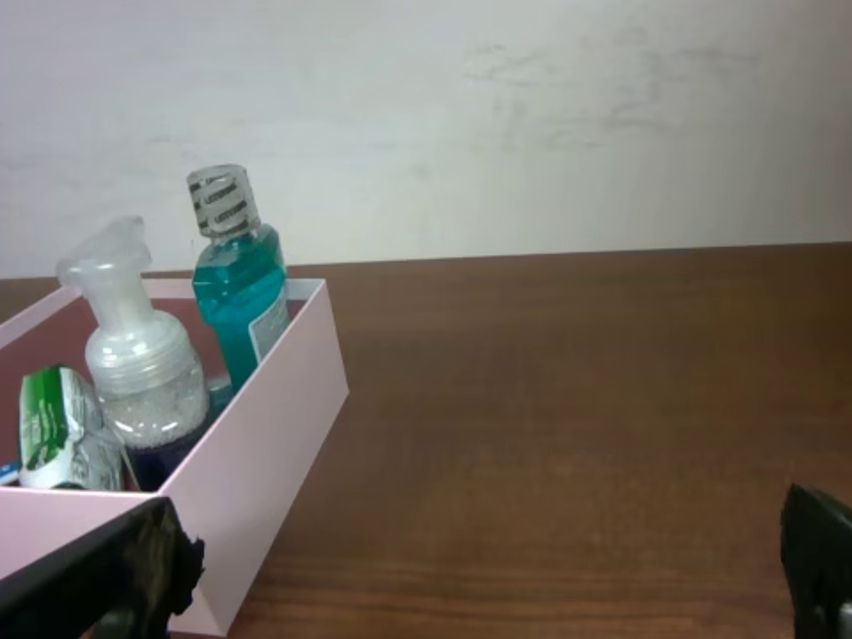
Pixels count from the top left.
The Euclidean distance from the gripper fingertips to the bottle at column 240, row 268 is 25.5 centimetres.
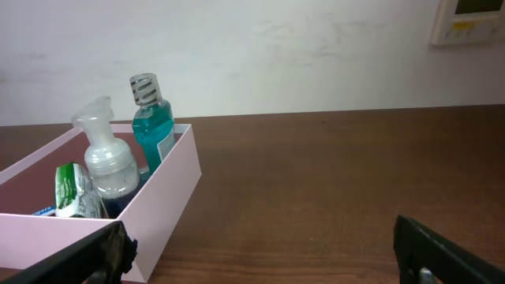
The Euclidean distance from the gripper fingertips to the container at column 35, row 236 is 25.4 centimetres.
